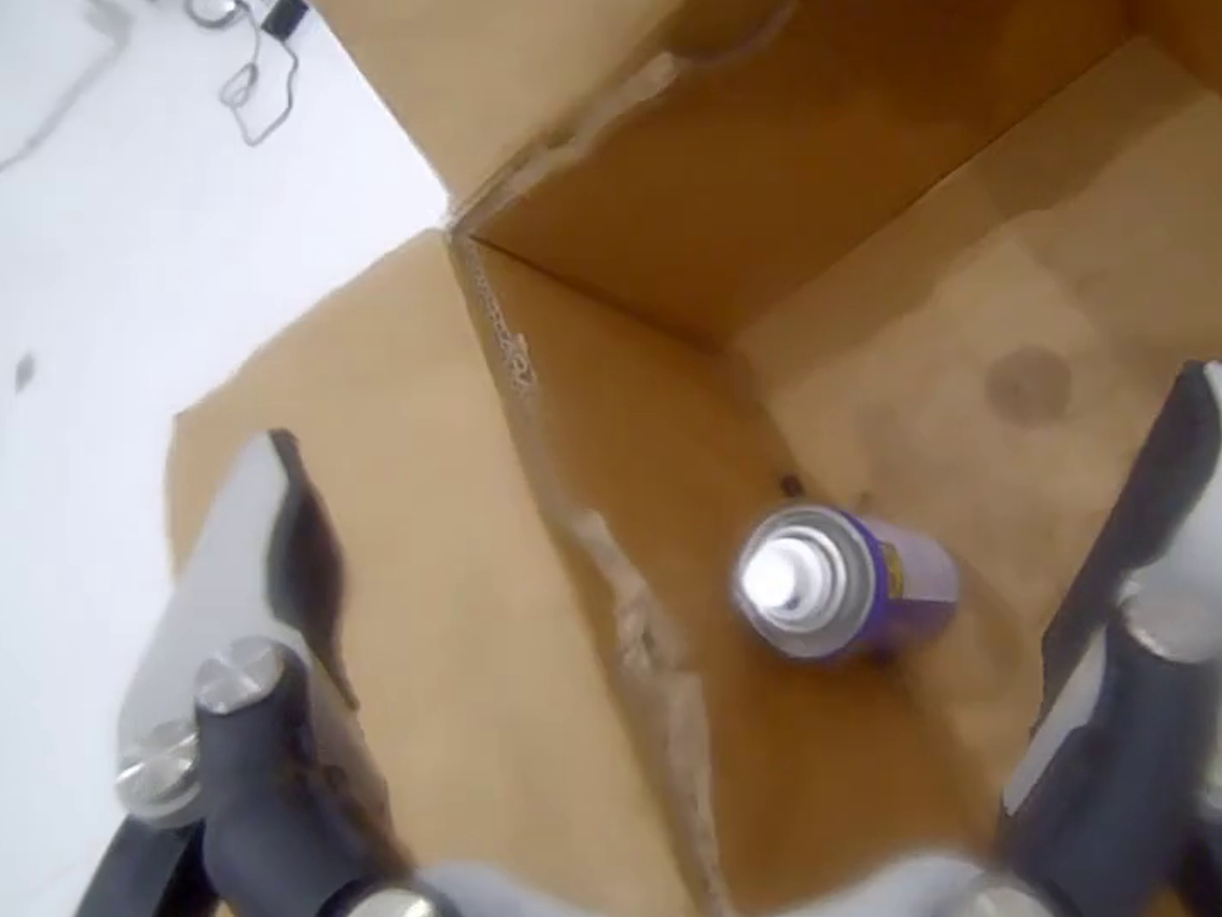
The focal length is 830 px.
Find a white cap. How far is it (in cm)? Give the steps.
Pixel: (779, 578)
Endpoints: (739, 579), (835, 579)
Size in the image = 835 - 739 = 96 px
True size: about 2.6 cm
Depth = focal length * true size / size in the image = 830 * 2.6 / 96 = 22.5 cm
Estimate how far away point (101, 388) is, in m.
2.24
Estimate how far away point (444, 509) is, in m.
0.23
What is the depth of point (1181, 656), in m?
0.07
